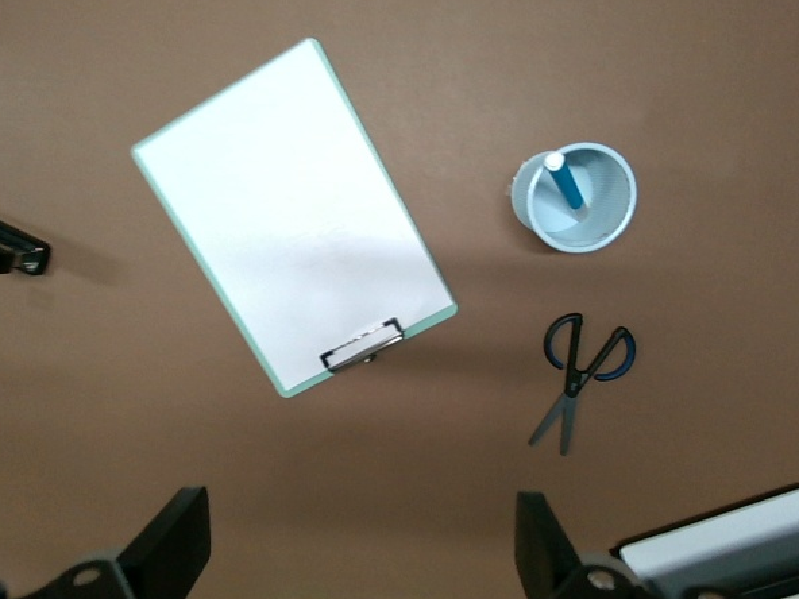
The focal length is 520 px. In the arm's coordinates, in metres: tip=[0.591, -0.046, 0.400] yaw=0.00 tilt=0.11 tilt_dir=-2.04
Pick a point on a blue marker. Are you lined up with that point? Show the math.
Blue marker: pixel (555, 162)
Where the gripper would land: (406, 289)
Gap right in the image ≈ 0.121 m
Gap up in the image ≈ 0.121 m
Image right, in the arm's axes = (cos(yaw), sin(yaw)) = (cos(0.00), sin(0.00)) = (1.000, 0.000)
Image up, in the arm's axes = (-sin(yaw), cos(yaw)) = (0.000, 1.000)
Move = gap right × image right + gap up × image up = 0.121 × (1.000, 0.000) + 0.121 × (0.000, 1.000) = (0.121, 0.121) m
Goal = tip + move = (0.591, -0.046) + (0.121, 0.121) = (0.712, 0.075) m
Length of the move = √(0.121² + 0.121²) = 0.171 m
Lined up (within 0.02 m)? 0.171 ≥ 0.02, so no
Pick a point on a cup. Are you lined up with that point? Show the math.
Cup: pixel (603, 176)
Where the gripper would land: (406, 289)
Gap right in the image ≈ 0.181 m
Gap up in the image ≈ 0.114 m
Image right, in the arm's axes = (cos(yaw), sin(yaw)) = (cos(0.00), sin(0.00)) = (1.000, 0.000)
Image up, in the arm's axes = (-sin(yaw), cos(yaw)) = (0.000, 1.000)
Move = gap right × image right + gap up × image up = 0.181 × (1.000, 0.000) + 0.114 × (0.000, 1.000) = (0.181, 0.114) m
Goal = tip + move = (0.591, -0.046) + (0.181, 0.114) = (0.772, 0.068) m
Length of the move = √(0.181² + 0.114²) = 0.214 m
Lined up (within 0.02 m)? 0.214 ≥ 0.02, so no
